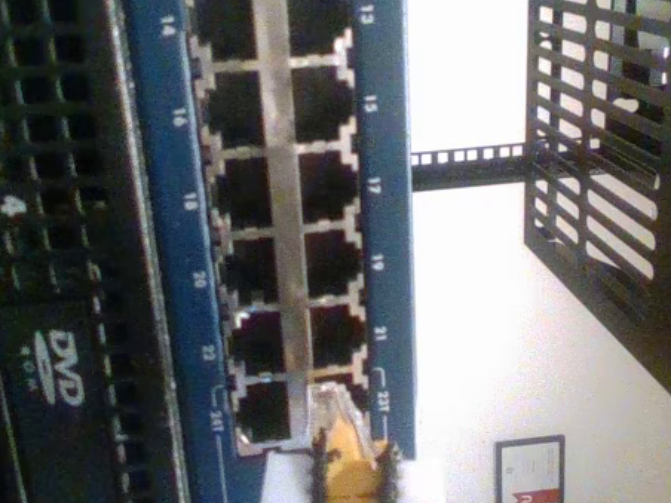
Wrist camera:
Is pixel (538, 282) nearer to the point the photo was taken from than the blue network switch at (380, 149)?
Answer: No.
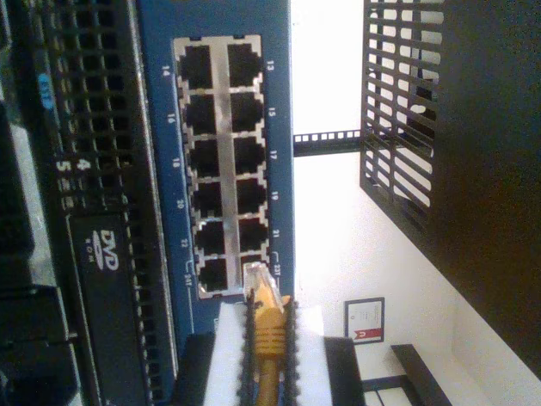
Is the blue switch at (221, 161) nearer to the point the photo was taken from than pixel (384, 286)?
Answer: Yes.
